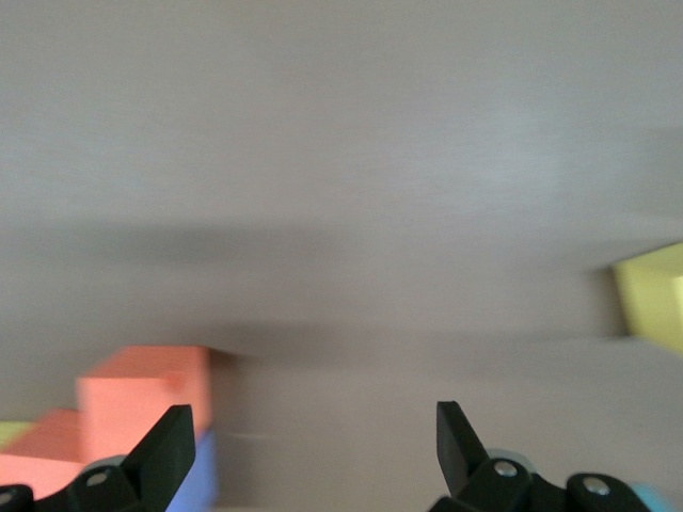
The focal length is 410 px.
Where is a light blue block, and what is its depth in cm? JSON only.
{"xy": [197, 493], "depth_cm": 31.0}
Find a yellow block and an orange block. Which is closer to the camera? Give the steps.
Yellow block: at (648, 277), depth ≈ 28.7 cm
Orange block: at (126, 392), depth ≈ 25.5 cm
Comparison: 25.5 < 28.7
Answer: orange block
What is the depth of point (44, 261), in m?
0.304
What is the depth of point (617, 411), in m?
0.321
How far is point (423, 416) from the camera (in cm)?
32.2
